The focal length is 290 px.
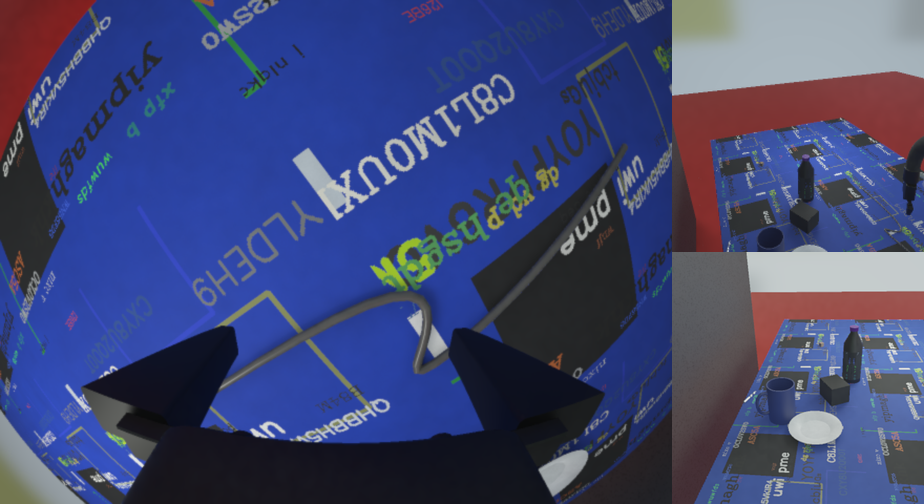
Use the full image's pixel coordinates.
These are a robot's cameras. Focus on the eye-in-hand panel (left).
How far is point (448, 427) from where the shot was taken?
199 millimetres

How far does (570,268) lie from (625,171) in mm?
103

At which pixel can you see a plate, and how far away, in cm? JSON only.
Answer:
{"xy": [563, 470], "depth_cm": 22.2}

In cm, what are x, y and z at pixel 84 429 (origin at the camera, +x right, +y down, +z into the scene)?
(-35.4, 25.0, 23.7)

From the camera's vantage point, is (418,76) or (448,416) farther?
(448,416)

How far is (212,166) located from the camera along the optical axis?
0.16 metres

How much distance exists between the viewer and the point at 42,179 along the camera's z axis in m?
0.16

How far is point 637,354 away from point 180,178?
47.6 cm

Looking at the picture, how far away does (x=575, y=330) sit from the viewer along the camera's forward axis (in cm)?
17.6

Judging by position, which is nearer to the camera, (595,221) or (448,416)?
(595,221)

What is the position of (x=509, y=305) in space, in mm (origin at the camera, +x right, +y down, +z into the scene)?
(121, 38, 173)

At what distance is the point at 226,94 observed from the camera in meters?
0.15

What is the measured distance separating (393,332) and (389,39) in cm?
18.4

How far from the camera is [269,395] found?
194mm

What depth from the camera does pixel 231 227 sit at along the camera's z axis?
16.7 cm

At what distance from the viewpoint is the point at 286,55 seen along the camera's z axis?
0.14m

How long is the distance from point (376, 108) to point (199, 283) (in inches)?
6.13
